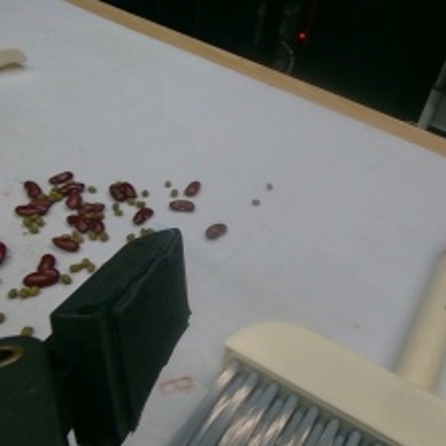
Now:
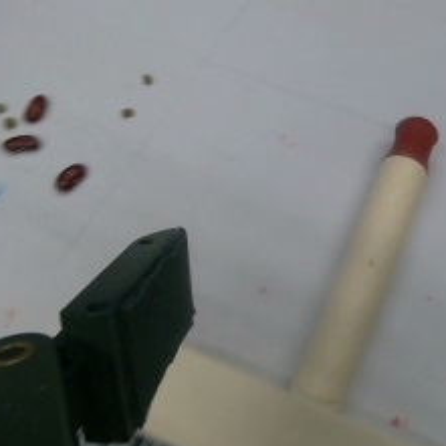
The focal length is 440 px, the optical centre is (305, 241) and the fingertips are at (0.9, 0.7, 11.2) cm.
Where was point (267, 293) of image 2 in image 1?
[360, 328]
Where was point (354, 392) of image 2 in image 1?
[439, 393]
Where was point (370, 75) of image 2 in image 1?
[424, 209]
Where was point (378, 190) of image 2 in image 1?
[443, 268]
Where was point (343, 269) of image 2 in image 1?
[421, 315]
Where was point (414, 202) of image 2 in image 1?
out of view
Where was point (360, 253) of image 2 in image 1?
[435, 302]
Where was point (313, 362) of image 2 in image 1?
[409, 363]
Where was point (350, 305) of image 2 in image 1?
[431, 332]
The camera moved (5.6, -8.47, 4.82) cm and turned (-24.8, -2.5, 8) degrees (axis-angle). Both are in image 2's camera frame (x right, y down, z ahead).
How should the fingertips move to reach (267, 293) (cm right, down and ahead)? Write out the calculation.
Match in image 1: (360, 328)
Lens distortion: small
With the camera's turn undone = (360, 328) rotated by (24.8, 2.5, -8) degrees = (379, 125)
Shift in y = 125 − 293 = -168 px
Pixels from centre = 125 − 241 = -116 px
Depth = (focal length × move down − pixels from centre × move ahead) ÷ shift = (440 × (-8.47) − (-116) × 4.82) ÷ (-168) = (-3726.8 − (-559.12)) ÷ (-168) = -3167.68 ÷ (-168) = 18.9 cm
Right of the camera = (x − centre x) × depth ÷ focal length = (267 − 305) × 18.9 ÷ 440 = -1.6 cm
Down from the camera = (y − centre y) × depth ÷ focal length = (293 − 241) × 18.9 ÷ 440 = 2.2 cm
Offset = (right, down, depth) − fingertips = (-1.6, 2.2, 18.9) − (0.9, 0.7, 11.2) = (-2.5, 1.5, 7.7) cm
Is that point where the fingertips would close? no
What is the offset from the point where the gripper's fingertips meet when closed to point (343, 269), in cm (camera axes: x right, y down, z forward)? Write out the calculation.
Match in image 1: (421, 315)
Lens distortion: small
With the camera's turn undone = (421, 315) rotated by (24.8, 2.5, -8) degrees = (442, 102)
Shift in y = 102 − 269 = -167 px
Pixels from centre = 102 − 241 = -139 px
Depth = (focal length × move down − pixels from centre × move ahead) ÷ shift = (440 × (-8.47) − (-139) × 4.82) ÷ (-167) = (-3726.8 − (-669.98)) ÷ (-167) = -3056.82 ÷ (-167) = 18.3 cm
Right of the camera = (x − centre x) × depth ÷ focal length = (343 − 305) × 18.3 ÷ 440 = 1.6 cm
Down from the camera = (y − centre y) × depth ÷ focal length = (269 − 241) × 18.3 ÷ 440 = 1.2 cm
Offset = (right, down, depth) − fingertips = (1.6, 1.2, 18.3) − (0.9, 0.7, 11.2) = (0.7, 0.5, 7.1) cm
Is that point where the fingertips would close? no
